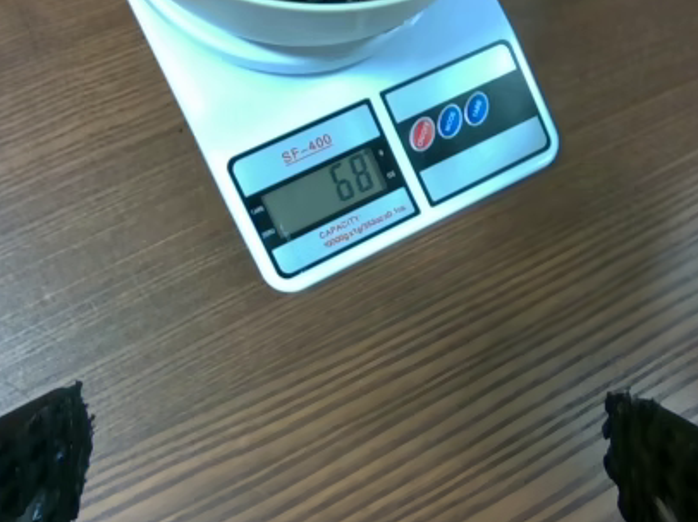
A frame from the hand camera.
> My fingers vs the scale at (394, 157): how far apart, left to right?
right by 1.5 centimetres
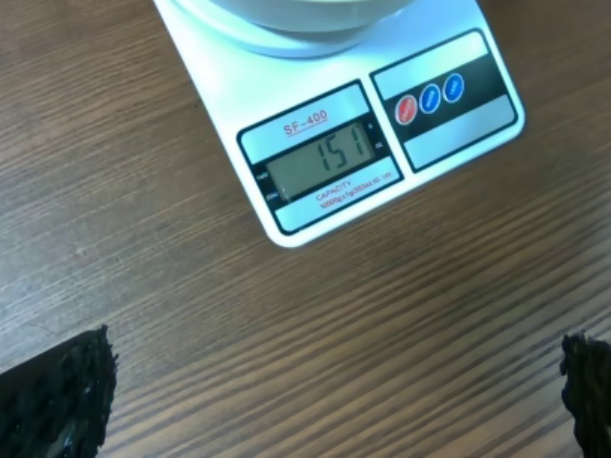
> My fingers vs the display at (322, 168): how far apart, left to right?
left by 1.3 centimetres
